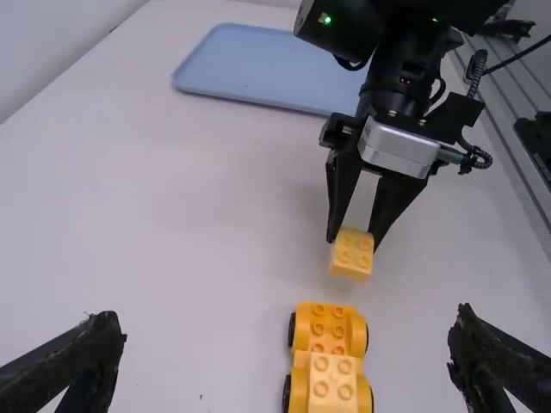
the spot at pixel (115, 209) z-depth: 353 mm
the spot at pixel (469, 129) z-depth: 518 mm
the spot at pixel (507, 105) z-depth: 534 mm
